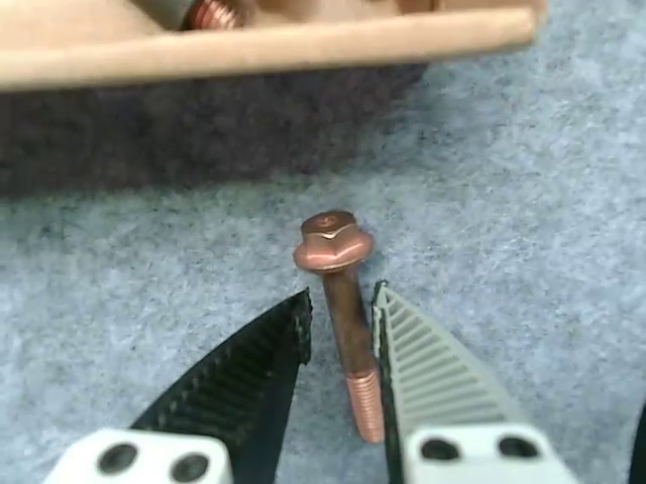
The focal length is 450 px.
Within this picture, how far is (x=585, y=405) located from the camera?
5.80 inches

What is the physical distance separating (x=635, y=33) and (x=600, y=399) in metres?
0.110

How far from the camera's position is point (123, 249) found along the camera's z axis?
12.4cm

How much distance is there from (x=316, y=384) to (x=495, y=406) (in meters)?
0.065

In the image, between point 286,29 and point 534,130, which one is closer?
point 286,29

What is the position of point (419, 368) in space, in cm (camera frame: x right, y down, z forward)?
(2.1, 2.8, 9.9)

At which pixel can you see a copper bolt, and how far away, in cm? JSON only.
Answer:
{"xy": [343, 323], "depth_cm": 12.2}

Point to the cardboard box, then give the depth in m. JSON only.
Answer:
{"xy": [263, 45], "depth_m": 0.063}

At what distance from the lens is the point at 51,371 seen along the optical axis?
0.433 ft

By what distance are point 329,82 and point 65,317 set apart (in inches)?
3.81

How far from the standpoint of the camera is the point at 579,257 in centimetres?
13.2

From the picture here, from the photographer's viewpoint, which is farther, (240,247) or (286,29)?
(240,247)

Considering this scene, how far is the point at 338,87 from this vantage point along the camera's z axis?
11.6cm

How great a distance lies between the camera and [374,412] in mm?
131

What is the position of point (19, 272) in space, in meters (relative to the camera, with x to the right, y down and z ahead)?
(-0.082, 0.008, 0.123)

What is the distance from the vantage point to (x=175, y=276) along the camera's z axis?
12.7 centimetres

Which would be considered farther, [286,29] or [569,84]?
[569,84]

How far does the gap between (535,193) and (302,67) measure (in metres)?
0.087

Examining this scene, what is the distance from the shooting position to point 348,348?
4.88 inches
